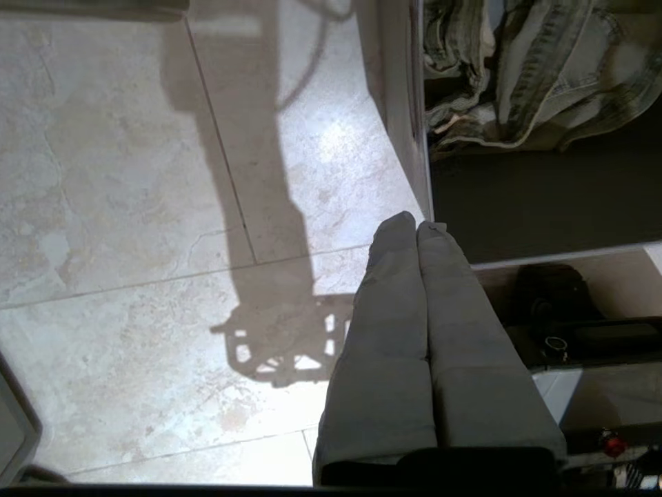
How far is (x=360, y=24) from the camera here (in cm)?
53.3

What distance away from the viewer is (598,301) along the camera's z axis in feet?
2.255

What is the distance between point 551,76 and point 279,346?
532 mm

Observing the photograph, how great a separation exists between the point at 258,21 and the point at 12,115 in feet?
1.033

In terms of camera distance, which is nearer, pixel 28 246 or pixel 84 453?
pixel 28 246

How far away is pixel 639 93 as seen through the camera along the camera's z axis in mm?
484

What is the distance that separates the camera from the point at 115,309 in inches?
26.95

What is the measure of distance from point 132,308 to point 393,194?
1.370 ft

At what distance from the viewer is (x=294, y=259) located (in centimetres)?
65.7

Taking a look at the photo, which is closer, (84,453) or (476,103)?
(476,103)

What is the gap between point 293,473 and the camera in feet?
2.754

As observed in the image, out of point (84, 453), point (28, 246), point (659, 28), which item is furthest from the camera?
point (84, 453)

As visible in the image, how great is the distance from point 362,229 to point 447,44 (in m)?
0.276

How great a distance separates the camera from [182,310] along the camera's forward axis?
2.253 ft

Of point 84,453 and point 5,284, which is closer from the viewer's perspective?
point 5,284

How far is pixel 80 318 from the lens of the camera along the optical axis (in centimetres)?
68.9

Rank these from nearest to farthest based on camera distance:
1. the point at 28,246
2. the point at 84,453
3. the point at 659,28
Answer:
the point at 659,28 < the point at 28,246 < the point at 84,453

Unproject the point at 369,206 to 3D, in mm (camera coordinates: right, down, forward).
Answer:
(55, -59, 629)

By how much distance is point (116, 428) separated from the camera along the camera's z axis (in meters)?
0.780

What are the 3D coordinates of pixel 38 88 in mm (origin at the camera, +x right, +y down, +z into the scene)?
(-340, -187, 556)

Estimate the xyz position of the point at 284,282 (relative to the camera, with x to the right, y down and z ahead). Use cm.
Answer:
(-6.8, 5.1, 67.2)

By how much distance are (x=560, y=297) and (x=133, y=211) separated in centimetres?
57.9

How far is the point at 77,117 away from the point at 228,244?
0.235 meters
